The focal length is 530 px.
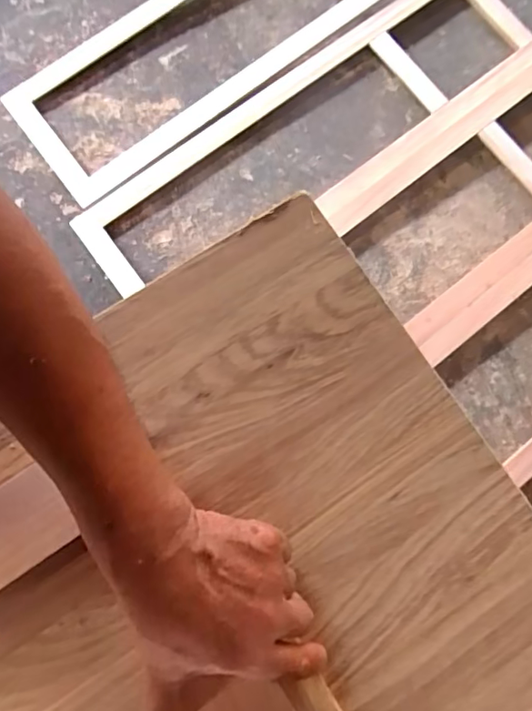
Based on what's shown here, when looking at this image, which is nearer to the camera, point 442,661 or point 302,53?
point 442,661

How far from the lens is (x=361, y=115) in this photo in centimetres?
135.9

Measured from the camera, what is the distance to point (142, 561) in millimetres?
331

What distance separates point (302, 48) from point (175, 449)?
128.5 cm

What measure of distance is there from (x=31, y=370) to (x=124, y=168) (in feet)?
3.715

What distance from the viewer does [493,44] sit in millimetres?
1389

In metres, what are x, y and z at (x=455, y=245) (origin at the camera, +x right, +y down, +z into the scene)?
(0.495, -0.292, 1.341)

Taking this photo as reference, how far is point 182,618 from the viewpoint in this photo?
338mm

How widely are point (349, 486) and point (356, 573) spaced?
0.198ft

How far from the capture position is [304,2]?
4.454 ft

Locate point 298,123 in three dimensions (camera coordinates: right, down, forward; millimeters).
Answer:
(89, -632, 1354)

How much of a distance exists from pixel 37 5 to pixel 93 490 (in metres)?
1.433

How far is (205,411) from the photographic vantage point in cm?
43.2

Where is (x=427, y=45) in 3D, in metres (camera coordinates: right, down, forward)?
(0.465, -0.888, 1.386)

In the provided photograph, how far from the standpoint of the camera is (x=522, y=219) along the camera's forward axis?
1.341 metres

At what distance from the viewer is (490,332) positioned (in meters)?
1.324

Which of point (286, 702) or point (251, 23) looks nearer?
point (286, 702)

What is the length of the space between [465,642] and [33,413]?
34.3cm

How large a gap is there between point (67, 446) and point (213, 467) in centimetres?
14.2

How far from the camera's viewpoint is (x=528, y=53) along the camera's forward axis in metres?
1.327

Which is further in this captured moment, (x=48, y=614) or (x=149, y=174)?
(x=149, y=174)
